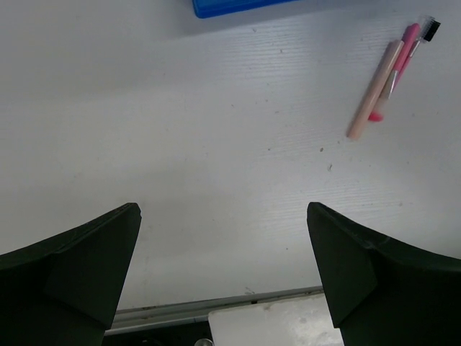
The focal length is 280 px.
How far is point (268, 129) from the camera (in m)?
0.368
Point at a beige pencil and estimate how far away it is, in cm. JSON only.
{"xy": [392, 52], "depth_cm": 34.7}
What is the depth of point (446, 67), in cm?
35.7
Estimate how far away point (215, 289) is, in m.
0.419
